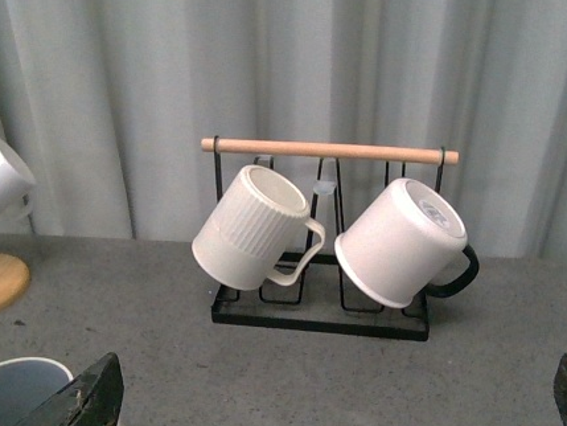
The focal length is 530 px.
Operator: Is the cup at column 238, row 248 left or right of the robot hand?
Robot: Left.
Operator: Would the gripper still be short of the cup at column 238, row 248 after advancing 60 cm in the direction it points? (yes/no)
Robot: No.
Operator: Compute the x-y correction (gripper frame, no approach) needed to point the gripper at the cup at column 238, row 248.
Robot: Left 5.2 cm and down 17.4 cm.
